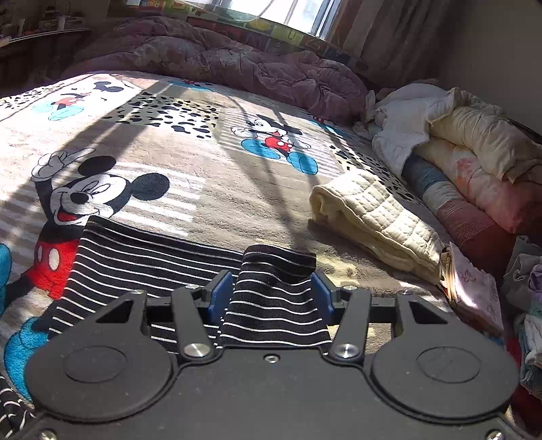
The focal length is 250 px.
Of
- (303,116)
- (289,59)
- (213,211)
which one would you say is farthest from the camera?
(289,59)

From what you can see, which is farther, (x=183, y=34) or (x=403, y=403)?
(x=183, y=34)

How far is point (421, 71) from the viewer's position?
1.303 metres

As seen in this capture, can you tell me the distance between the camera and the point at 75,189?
257 millimetres

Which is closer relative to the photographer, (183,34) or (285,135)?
(285,135)

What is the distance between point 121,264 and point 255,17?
58.43 inches

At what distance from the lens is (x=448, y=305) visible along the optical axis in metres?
0.340

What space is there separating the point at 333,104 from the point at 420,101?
449 millimetres

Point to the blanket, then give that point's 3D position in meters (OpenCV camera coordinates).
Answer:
(220, 190), at (-0.075, -0.041, 0.361)

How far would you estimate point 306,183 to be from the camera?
0.477 metres

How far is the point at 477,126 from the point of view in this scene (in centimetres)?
51.9

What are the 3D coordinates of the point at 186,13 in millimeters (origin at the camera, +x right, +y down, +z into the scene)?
(-498, -1185, 1040)

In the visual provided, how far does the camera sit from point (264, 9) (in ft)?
3.419

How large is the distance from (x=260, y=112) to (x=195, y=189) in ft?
1.941

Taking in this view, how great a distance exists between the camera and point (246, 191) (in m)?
0.380

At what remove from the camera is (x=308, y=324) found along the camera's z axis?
0.706 ft

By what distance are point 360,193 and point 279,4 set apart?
54.29 inches

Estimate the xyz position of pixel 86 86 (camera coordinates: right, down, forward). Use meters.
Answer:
(-0.609, -0.431, 0.576)
